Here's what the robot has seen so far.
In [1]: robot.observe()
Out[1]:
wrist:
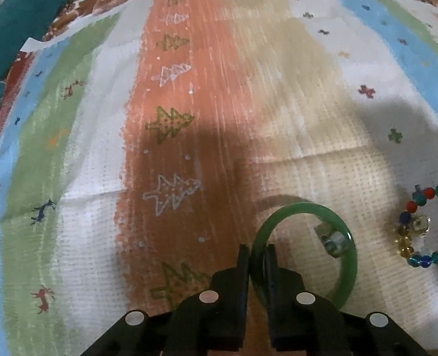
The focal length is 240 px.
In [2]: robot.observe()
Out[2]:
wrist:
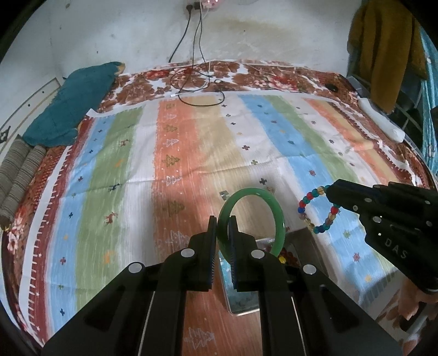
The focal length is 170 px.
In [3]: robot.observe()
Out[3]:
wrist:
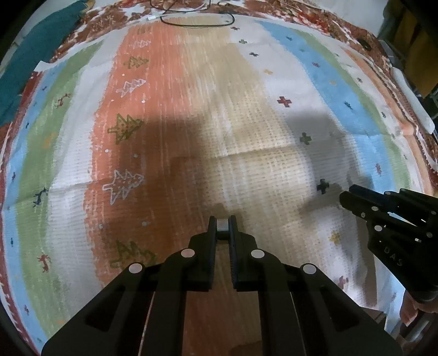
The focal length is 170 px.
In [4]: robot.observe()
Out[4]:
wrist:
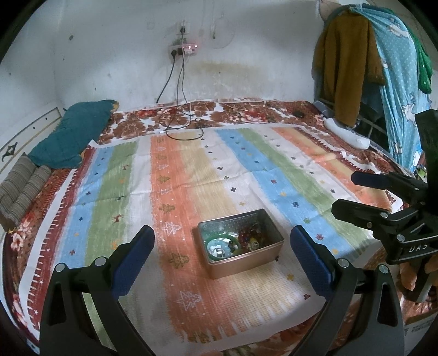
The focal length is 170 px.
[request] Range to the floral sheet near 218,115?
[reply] About 977 mm
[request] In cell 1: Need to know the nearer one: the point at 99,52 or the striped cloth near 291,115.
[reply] The striped cloth near 291,115
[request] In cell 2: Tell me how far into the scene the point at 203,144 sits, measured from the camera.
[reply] About 424 mm
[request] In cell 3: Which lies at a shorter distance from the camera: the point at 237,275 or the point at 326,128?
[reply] The point at 237,275
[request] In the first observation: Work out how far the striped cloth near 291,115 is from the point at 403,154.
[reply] About 104 mm
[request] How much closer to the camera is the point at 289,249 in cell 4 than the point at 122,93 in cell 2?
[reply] 305 mm
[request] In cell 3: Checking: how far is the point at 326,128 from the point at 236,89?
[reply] About 124 mm
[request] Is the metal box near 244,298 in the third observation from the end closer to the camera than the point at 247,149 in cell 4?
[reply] Yes
